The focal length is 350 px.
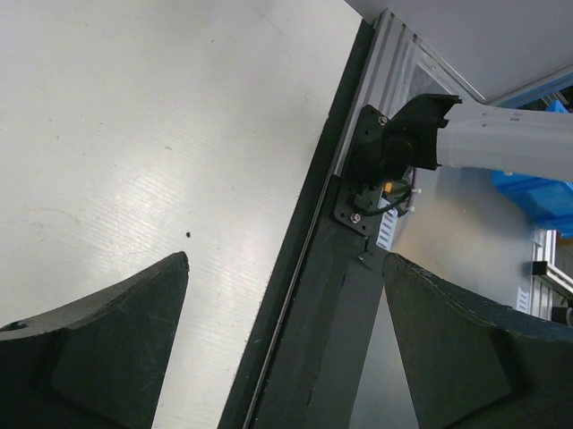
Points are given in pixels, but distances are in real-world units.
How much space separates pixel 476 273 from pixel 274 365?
1.357 ft

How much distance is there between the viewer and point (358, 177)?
49.3 cm

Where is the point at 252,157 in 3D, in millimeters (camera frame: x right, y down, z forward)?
(-45, -76, 430)

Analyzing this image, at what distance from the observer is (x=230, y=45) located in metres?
0.439

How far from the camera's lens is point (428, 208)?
0.576 m

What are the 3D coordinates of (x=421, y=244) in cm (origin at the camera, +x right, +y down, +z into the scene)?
(21.0, 3.9, 55.4)

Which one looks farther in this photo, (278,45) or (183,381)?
(278,45)

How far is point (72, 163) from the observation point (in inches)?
13.04

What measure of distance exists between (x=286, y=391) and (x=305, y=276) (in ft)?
0.440

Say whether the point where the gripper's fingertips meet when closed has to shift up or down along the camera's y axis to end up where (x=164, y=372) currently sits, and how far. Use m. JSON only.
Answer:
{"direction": "down", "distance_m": 0.035}

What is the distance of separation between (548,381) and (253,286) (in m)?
0.362

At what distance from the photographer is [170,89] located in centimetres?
39.1

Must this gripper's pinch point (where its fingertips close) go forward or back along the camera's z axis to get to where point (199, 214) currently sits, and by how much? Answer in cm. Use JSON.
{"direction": "forward", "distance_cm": 23.6}

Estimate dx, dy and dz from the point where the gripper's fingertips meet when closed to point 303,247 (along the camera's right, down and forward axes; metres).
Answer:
(0.020, 0.018, 0.300)

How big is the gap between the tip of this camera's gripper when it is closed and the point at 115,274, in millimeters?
250

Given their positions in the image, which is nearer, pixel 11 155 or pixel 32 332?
pixel 32 332

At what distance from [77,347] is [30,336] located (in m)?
0.012

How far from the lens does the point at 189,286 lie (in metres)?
0.368

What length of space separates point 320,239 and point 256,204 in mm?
98

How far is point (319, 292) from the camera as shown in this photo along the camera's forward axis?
44.3 centimetres

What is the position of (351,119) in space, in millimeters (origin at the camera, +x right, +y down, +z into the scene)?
(93, -149, 520)

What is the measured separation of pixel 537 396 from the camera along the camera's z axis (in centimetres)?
6.0

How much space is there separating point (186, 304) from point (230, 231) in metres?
0.092

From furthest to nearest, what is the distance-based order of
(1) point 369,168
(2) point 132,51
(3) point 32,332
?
1. (1) point 369,168
2. (2) point 132,51
3. (3) point 32,332

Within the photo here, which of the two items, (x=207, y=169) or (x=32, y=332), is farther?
(x=207, y=169)

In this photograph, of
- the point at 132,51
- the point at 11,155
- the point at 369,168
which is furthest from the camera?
the point at 369,168

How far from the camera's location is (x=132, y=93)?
369mm
